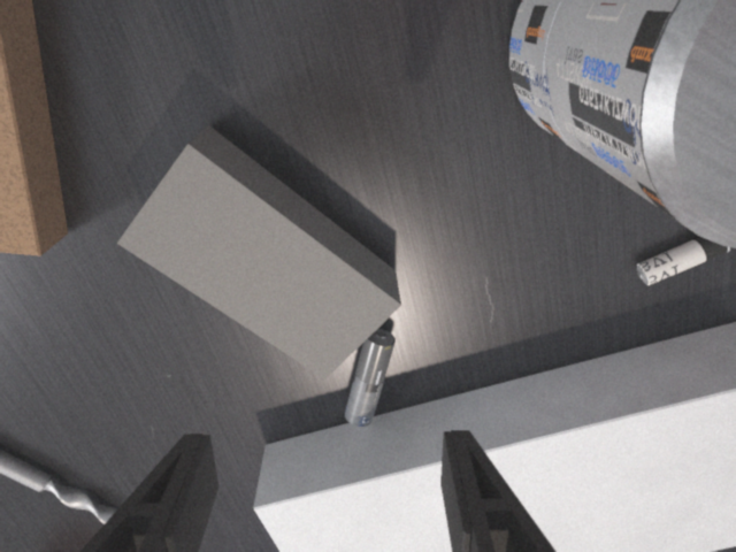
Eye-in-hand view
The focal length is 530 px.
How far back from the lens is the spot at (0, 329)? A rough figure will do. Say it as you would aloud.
Twenty-five centimetres.
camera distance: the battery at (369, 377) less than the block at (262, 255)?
No.
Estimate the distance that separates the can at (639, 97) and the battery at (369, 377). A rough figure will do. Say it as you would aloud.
Seventeen centimetres.
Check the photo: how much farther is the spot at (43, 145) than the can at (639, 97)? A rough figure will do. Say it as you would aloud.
Ten centimetres.
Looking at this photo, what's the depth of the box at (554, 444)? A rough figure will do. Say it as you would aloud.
Twenty-four centimetres.
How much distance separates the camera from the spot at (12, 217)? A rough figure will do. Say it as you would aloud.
Twenty centimetres.
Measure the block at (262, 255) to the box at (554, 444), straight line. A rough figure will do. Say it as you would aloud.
Fifteen centimetres.
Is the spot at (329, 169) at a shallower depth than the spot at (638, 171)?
No.
